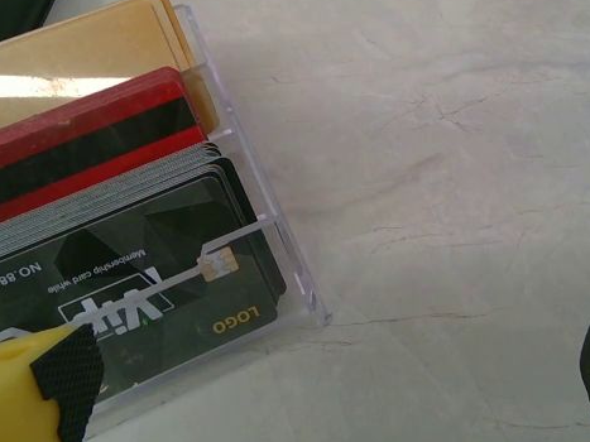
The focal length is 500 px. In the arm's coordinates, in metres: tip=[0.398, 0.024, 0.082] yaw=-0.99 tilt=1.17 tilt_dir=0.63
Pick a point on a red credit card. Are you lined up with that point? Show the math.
Red credit card: at (56, 153)
Where the gripper would land if it went straight down: (372, 438)
Error right in the image ≈ -0.094 m
Error up in the image ≈ 0.074 m
Image right, in the arm's axes = (cos(yaw), sin(yaw)) = (cos(-0.99), sin(-0.99)) = (0.549, -0.836)
Image up, in the arm's axes = (-sin(yaw), cos(yaw)) = (0.836, 0.549)
Move = error right × image right + error up × image up = -0.094 × (0.549, -0.836) + 0.074 × (0.836, 0.549) = (0.010, 0.119) m
Target = tip + move = (0.398, 0.024) + (0.010, 0.119) = (0.408, 0.143) m
Distance to move = √(0.010² + 0.119²) = 0.119 m
Lined up (within 0.02 m)? 0.119 ≥ 0.02, so no
